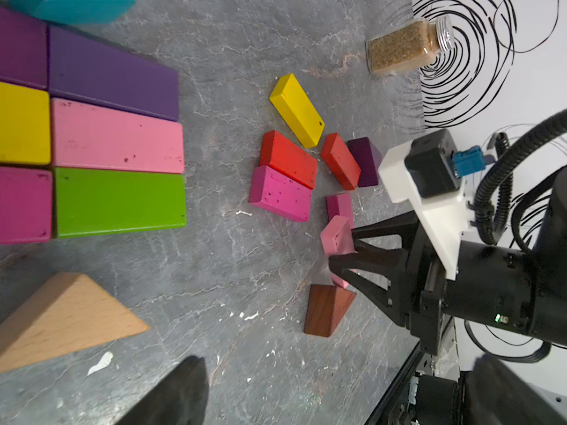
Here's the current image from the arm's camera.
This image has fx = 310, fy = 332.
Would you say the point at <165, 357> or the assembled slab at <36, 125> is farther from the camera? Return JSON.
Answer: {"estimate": "point at <165, 357>"}
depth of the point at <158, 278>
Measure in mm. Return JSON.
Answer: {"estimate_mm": 202}
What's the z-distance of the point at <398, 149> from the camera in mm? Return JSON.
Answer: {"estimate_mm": 199}
